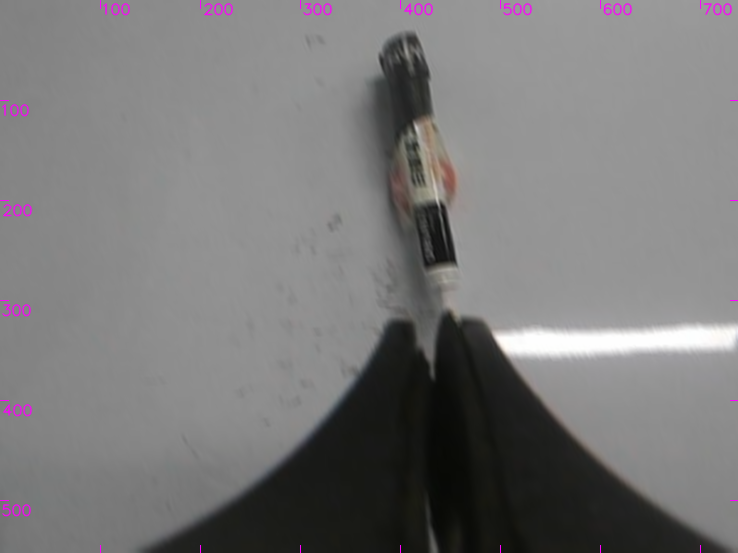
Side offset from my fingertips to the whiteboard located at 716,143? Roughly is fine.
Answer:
right by 14 centimeters
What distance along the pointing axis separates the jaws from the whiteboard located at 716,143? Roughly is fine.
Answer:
25 centimeters
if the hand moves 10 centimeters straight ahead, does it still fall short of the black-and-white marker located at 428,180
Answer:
yes
